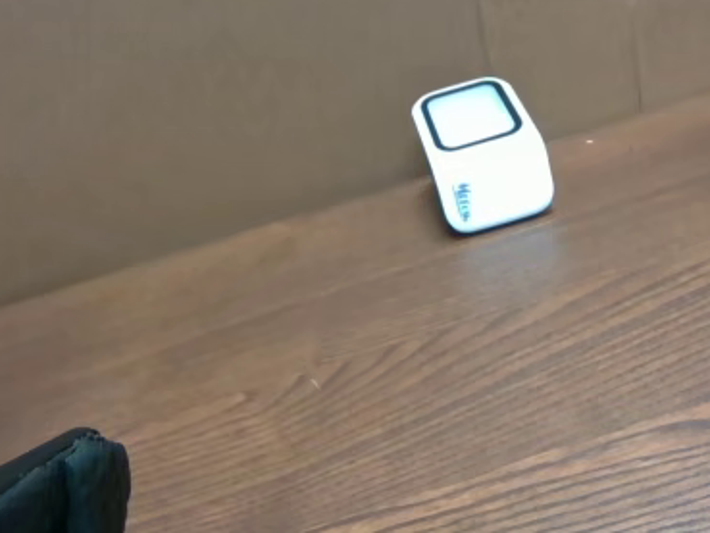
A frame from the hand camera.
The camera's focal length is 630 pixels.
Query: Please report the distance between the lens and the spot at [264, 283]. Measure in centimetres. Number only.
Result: 53.5
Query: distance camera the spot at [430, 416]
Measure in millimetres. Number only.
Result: 344
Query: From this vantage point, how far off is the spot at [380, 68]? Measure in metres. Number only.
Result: 0.582
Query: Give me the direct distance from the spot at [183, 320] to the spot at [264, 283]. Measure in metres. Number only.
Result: 0.070
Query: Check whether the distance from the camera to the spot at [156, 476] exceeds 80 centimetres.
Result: No
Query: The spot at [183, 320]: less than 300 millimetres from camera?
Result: No
